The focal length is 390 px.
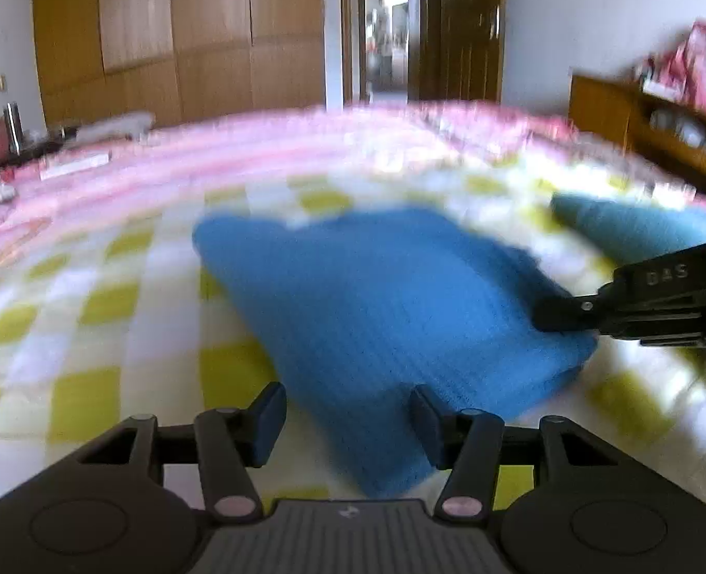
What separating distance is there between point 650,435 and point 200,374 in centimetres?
28.5

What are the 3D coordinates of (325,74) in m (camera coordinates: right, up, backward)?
(-0.158, 1.239, -2.010)

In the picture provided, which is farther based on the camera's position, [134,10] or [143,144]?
[134,10]

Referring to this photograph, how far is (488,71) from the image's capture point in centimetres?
215.2

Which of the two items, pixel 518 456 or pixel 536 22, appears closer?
pixel 518 456

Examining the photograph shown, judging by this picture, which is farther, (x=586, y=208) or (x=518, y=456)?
(x=586, y=208)

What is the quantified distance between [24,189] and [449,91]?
280.2 cm

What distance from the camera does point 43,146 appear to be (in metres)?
0.995

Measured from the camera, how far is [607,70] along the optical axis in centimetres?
146.1

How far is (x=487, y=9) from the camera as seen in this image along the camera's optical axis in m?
1.921

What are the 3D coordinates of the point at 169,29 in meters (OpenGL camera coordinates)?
(-0.963, 1.383, -1.554)

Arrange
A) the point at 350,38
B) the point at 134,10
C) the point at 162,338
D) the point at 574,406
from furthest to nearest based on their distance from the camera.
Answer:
1. the point at 350,38
2. the point at 134,10
3. the point at 162,338
4. the point at 574,406

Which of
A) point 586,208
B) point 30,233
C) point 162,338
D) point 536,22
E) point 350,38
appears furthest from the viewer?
point 350,38

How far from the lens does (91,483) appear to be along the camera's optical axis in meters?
0.055

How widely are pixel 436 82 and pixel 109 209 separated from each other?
9.964 ft

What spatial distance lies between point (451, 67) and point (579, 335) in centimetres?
295.2

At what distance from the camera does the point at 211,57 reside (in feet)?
5.677

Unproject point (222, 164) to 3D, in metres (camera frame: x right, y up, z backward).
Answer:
(-0.223, 0.212, -0.620)

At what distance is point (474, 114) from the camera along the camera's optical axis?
106.9 centimetres

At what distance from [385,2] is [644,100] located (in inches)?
159.92

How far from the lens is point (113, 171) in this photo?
0.700 metres

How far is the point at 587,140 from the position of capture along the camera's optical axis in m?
0.869

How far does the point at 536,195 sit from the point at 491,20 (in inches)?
89.11
